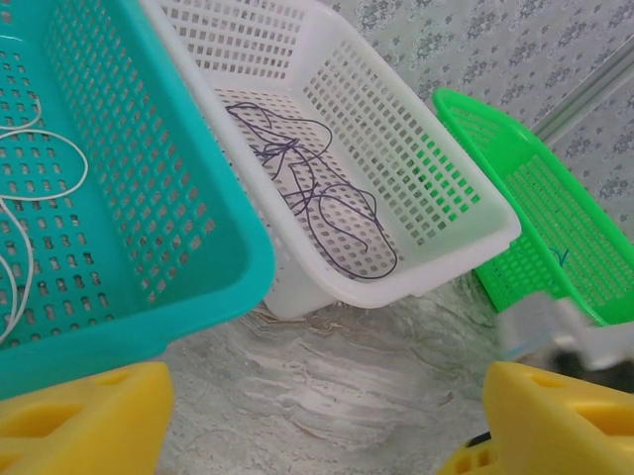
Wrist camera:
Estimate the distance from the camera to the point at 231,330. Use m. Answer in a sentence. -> In camera coordinates, the point at 231,330 has a depth of 0.263 m.
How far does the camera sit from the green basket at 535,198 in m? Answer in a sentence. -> In camera coordinates, the green basket at 535,198 has a depth of 0.613 m.
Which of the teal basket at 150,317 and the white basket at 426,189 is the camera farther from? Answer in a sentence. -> Depth comparison of the teal basket at 150,317 and the white basket at 426,189: the farther is the white basket.
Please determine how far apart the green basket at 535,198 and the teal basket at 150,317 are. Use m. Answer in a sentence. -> Between the green basket at 535,198 and the teal basket at 150,317, the distance is 0.630 m.
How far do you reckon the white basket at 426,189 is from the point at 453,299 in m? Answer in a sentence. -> The white basket at 426,189 and the point at 453,299 sit about 0.121 m from each other.
